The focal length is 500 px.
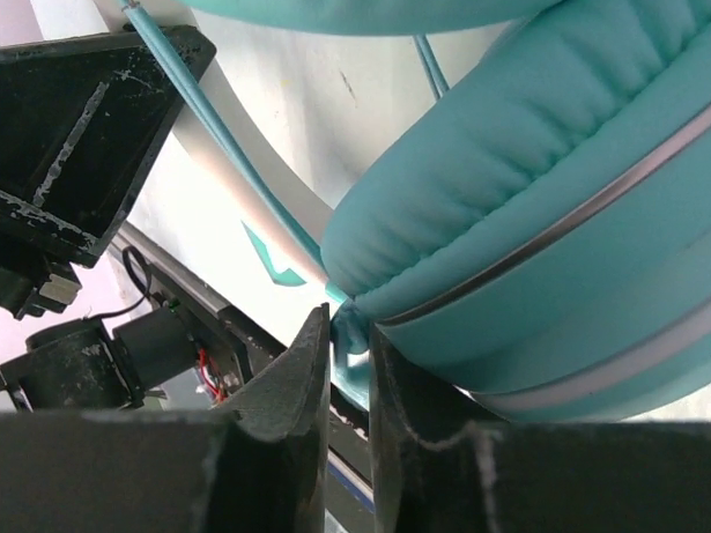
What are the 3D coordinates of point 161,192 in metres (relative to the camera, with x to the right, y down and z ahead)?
(-0.159, -0.061, 0.408)

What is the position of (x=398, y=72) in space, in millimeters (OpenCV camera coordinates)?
(14, -63, 161)

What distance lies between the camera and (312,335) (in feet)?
0.383

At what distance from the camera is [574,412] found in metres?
0.094

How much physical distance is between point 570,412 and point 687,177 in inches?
1.85

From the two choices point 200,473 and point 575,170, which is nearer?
point 200,473

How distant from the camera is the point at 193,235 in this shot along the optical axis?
0.383 metres

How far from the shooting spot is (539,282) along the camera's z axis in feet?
0.273

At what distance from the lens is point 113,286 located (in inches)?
27.88

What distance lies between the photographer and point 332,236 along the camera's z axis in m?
0.104

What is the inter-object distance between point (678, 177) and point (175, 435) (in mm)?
75

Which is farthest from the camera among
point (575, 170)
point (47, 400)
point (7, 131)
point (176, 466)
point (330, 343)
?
point (47, 400)

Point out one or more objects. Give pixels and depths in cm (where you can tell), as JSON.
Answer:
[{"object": "teal ear cup", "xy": [604, 219], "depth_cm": 7.6}, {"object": "teal cable", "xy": [210, 126]}]

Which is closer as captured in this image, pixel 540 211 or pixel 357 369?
pixel 540 211

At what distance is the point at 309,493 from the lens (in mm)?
64

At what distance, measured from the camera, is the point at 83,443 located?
0.032 meters

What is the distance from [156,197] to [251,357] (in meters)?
0.161

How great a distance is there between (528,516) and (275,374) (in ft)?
0.229
